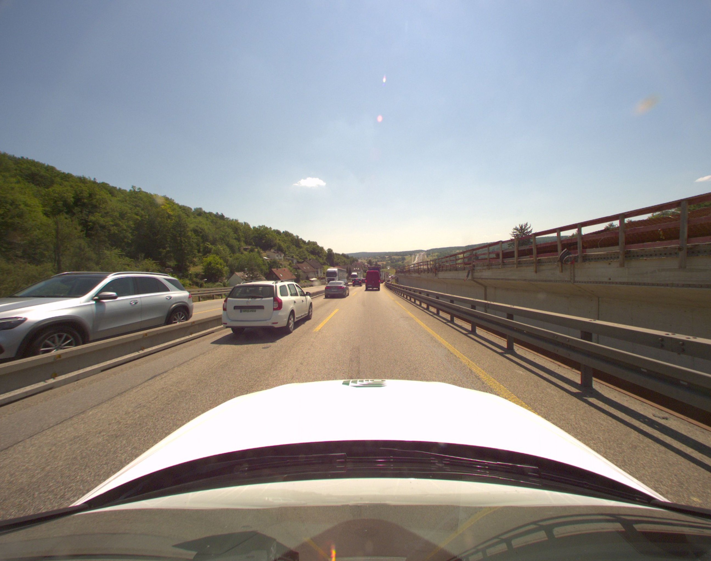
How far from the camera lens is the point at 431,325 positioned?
8.84m

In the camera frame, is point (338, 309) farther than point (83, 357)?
Yes

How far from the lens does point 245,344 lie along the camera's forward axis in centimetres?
635

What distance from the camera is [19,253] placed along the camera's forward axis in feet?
149

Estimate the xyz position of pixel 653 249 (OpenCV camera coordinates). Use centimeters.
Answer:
(891, -87, 808)

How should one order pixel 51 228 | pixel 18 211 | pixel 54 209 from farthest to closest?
pixel 54 209 > pixel 51 228 > pixel 18 211

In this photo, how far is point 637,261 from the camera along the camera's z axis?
8.56 m

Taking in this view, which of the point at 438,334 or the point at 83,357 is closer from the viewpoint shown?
the point at 83,357

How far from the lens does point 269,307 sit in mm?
6506

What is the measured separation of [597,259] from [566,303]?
384 cm

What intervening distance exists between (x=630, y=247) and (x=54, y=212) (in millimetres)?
97833

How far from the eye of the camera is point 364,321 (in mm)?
9556

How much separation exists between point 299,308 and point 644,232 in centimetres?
1191

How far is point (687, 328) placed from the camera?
27.0 feet

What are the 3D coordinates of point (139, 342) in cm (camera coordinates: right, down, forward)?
(-449, 128, 540)

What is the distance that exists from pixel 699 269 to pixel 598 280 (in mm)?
2991

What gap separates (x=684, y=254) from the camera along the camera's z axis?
7314mm

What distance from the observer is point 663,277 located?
7.84 meters

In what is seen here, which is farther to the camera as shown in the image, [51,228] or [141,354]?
[51,228]

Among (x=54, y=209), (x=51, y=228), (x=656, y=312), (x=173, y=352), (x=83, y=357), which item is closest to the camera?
(x=83, y=357)

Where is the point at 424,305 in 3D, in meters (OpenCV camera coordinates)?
(3.74, 1.54, 15.50)

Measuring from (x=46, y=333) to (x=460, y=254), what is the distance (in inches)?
950

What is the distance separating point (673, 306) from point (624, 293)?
1.23 metres
